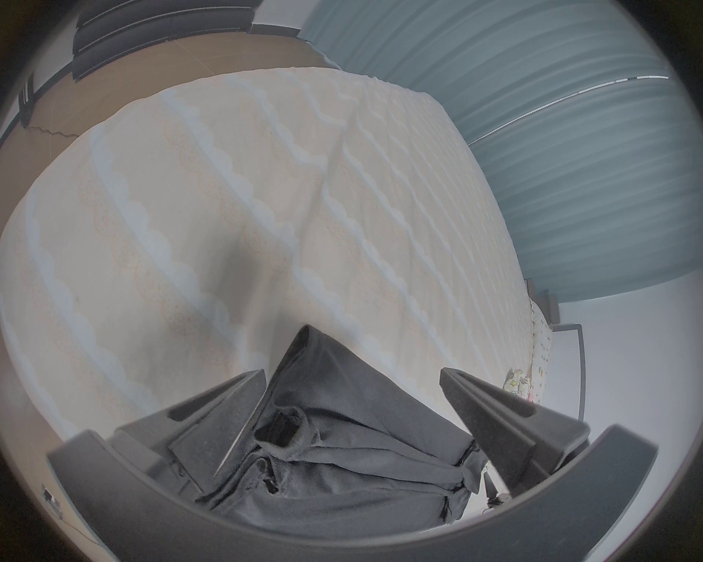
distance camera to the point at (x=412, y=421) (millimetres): 185
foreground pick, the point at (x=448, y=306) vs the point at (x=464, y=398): point at (x=464, y=398)
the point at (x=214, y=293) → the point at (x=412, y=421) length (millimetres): 238
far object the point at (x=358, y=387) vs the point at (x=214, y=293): point at (x=358, y=387)
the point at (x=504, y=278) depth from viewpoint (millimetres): 586
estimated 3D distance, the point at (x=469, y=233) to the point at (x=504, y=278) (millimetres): 357
